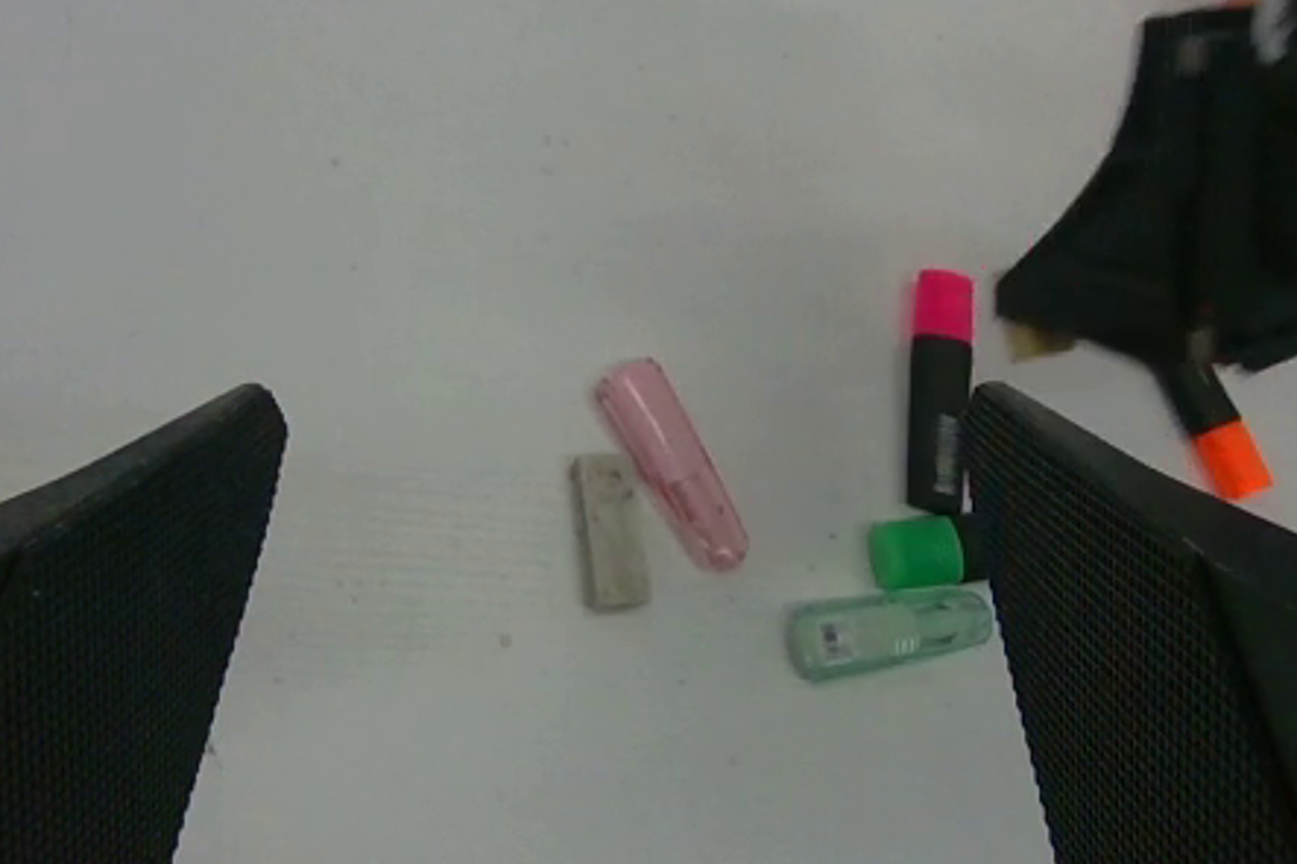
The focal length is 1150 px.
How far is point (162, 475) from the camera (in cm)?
11.7
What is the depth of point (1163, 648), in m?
0.092
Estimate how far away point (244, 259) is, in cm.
41.1
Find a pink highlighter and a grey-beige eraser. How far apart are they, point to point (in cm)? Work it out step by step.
Pink highlighter: at (636, 399), depth ≈ 43.2 cm
Grey-beige eraser: at (616, 584), depth ≈ 40.0 cm
Difference across the image ≈ 6.2 cm
Depth difference = 43.2 - 40.0 = 3.2 cm
Distance = √(difference across the image² + depth difference²) = √(6.2² + 3.2²) = 7.0 cm
